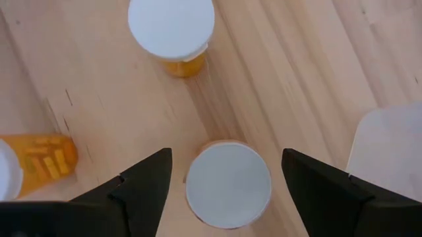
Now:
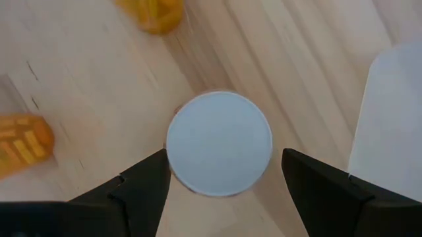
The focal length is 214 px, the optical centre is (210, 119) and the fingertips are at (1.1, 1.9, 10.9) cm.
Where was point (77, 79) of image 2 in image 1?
[106, 108]
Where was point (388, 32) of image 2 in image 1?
[375, 96]
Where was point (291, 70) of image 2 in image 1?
[291, 118]
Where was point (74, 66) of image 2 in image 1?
[106, 97]
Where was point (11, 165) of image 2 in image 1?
[39, 179]
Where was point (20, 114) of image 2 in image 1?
[53, 134]
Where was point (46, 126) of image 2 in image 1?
[73, 147]
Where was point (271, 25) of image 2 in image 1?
[277, 79]
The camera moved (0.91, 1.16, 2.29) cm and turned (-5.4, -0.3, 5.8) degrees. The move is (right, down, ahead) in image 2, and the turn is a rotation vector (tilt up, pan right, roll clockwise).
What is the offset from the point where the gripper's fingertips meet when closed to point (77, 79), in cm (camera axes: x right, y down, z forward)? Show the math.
Same point in image 1: (106, 108)
Lens distortion: small
Corrected for the turn = (106, 108) rotated by (5.4, 0.3, -5.8) degrees = (105, 98)
Disparity in x = 105 - 77 = 28 px
Pixels from centre = 105 - 210 = -105 px
Depth = (focal length · move right - pixels from centre · move ahead) / disparity = (214 · 0.91 - (-105) · 2.29) / 28 = (194.74 - (-240.45)) / 28 = 435.19 / 28 = 15.5 cm
Right of the camera = (x - centre x) · depth / focal length = (77 - 210) · 15.5 / 214 = -9.6 cm
Down from the camera = (y - centre y) · depth / focal length = (79 - 119) · 15.5 / 214 = -2.9 cm
From the fingertips = (right, down, depth) - fingertips = (-9.6, -2.9, 15.5) - (1.1, 1.9, 10.9) = (-10.7, -4.8, 4.6) cm
Between the fingers? no
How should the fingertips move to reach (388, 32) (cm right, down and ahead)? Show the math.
Same point in image 1: (375, 96)
Lens distortion: small
Corrected for the turn = (375, 96) rotated by (5.4, 0.3, -5.8) degrees = (376, 58)
Disparity in y = 58 - 32 = 26 px
Pixels from centre = 58 - 119 = -61 px
Depth = (focal length · move down - pixels from centre · move ahead) / disparity = (214 · 1.16 - (-61) · 2.29) / 26 = (248.24 - (-139.69)) / 26 = 387.93 / 26 = 14.9 cm
Right of the camera ≈ 12.6 cm
Down from the camera ≈ -6.2 cm
From the fingertips = (right, down, depth) - fingertips = (12.6, -6.2, 14.9) - (1.1, 1.9, 10.9) = (11.5, -8.1, 4.0) cm
Between the fingers? no
